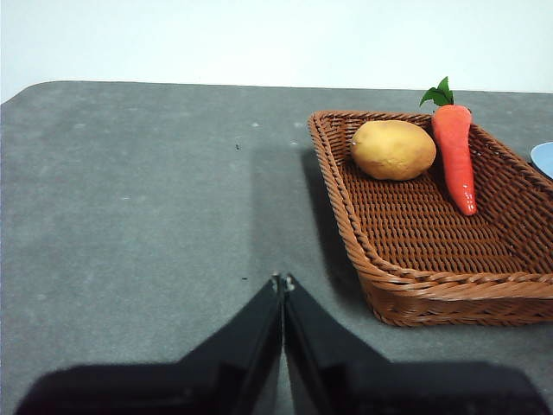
**camera to the wicker basket at [415, 290] distance pls**
22.7 cm.

**Calculate the distance from the wicker basket at [415, 290] to pixel [10, 130].**
50.7 cm.

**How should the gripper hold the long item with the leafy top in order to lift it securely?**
Gently, across its thick middle.

**Pixel [10, 130] — depth?**
48.6 cm.

**Distance, pixel [390, 224] to pixel [304, 188]?**
10.2 cm.

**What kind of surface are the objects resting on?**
The objects are resting on a flat, dark grey surface.

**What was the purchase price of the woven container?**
The photo cannot show its price.

